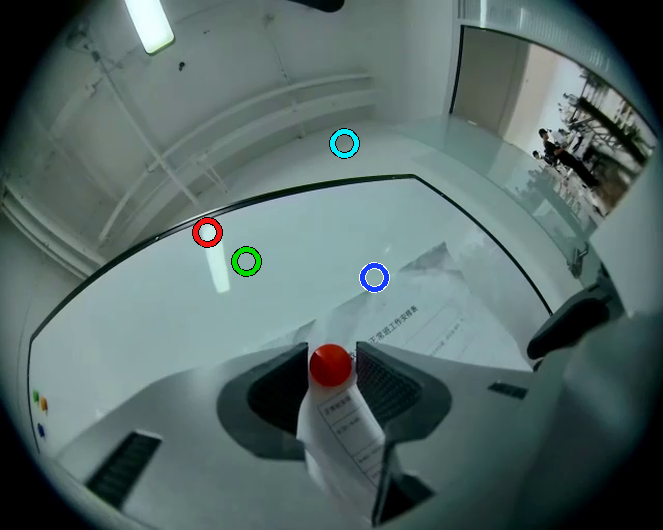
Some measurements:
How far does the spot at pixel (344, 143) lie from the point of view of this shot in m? 1.284
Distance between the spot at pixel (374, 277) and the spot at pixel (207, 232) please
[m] 0.196
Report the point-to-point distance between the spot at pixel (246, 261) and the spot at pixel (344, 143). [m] 1.640
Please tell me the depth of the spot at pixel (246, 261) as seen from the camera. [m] 0.142
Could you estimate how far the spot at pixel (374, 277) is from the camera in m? 0.145
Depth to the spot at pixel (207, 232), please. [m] 0.156
